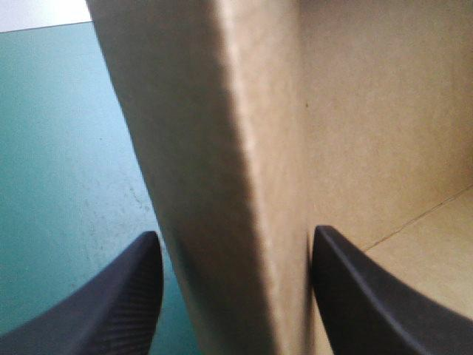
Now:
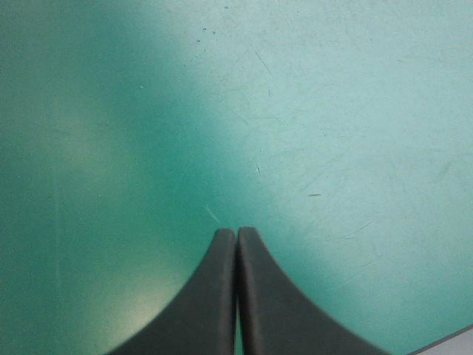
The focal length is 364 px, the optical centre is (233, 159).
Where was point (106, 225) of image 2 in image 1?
out of view
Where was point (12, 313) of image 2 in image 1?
out of view
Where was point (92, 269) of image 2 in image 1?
out of view
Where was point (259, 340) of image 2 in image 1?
on the gripper
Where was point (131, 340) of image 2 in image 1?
on the gripper
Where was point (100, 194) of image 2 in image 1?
out of view
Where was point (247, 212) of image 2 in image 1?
out of view
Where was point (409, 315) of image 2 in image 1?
out of view
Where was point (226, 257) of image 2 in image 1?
on the gripper
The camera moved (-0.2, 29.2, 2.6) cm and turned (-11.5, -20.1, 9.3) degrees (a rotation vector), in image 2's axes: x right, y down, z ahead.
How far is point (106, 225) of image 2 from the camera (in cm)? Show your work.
Same point in image 1: out of view, so can't triangulate
Depth by eye ≈ 31.8 cm
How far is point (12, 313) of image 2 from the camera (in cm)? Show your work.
Same point in image 1: out of view, so can't triangulate
Depth by eye ≈ 31.2 cm
